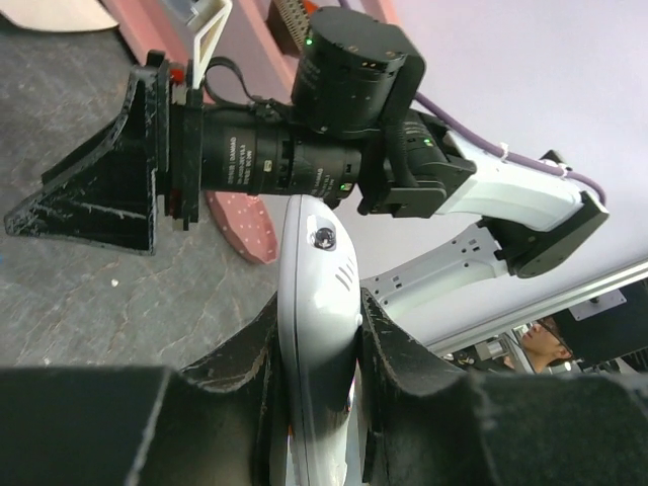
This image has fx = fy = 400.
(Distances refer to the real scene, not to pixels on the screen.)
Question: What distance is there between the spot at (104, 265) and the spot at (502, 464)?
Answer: Best guess: 38.6 centimetres.

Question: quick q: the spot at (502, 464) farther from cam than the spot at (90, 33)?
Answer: nope

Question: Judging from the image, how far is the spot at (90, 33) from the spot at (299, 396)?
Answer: I get 58.3 centimetres.

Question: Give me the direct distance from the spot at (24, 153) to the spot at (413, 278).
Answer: Close to 41.2 centimetres.

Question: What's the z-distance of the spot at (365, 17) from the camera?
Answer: Roughly 22.5 centimetres.

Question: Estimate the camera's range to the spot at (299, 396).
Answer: The camera is 9.5 centimetres from the spot at (299, 396).

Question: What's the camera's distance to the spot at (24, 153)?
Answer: The spot at (24, 153) sits about 32.2 centimetres away.

